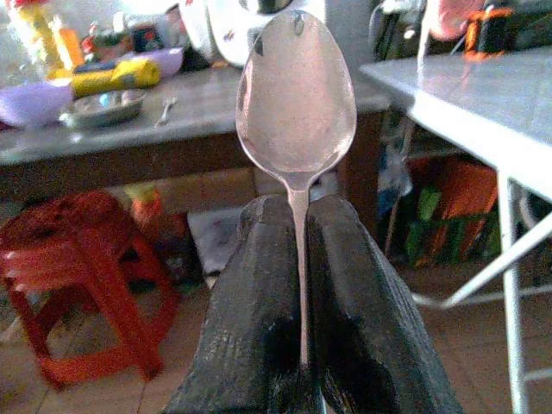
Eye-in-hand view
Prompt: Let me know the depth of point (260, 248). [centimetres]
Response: Somewhere near 7.0cm.

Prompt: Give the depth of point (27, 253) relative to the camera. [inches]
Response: Roughly 31.6in.

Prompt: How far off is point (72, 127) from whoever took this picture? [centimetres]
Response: Somewhere near 57.6cm.

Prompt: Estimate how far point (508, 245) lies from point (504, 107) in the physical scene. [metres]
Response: Estimated: 0.365m.

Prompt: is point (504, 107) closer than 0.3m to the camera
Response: No

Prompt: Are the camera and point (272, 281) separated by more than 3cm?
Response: Yes

